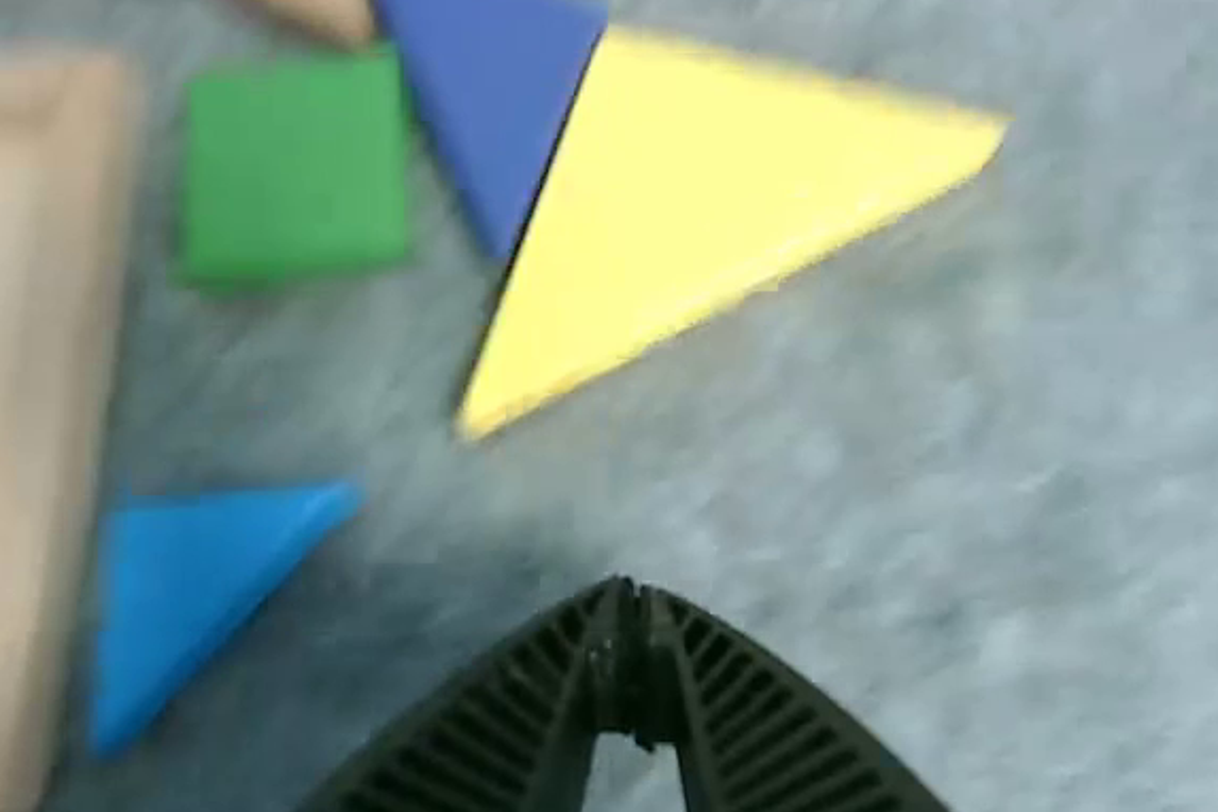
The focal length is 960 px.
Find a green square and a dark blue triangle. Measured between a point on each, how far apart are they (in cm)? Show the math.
Green square: at (294, 162), depth ≈ 15.7 cm
Dark blue triangle: at (492, 77), depth ≈ 16.1 cm
Gap in the image plane ≈ 3.5 cm
Depth gap = 16.1 - 15.7 = 0.4 cm
Distance = sqrt(gap in the image plane^2 + depth gap^2) = sqrt(3.5^2 + 0.4^2) = 3.5 cm
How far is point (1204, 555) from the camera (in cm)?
15.1
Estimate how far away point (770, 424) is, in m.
0.156
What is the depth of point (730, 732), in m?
0.097
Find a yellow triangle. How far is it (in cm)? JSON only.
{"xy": [698, 237], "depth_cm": 15.5}
